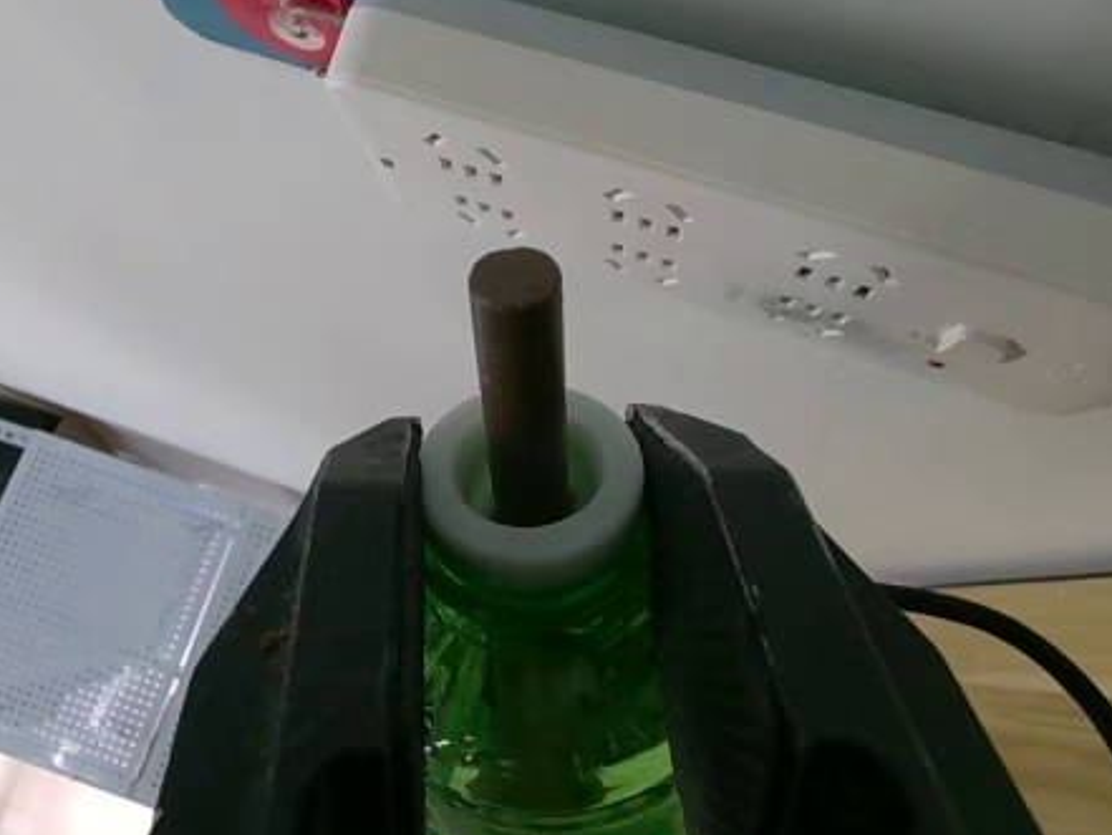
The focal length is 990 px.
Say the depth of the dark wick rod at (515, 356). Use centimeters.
8.1 centimeters.
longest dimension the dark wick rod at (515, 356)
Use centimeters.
2.5 centimeters.
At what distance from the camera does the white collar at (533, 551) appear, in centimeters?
8.4 centimeters.
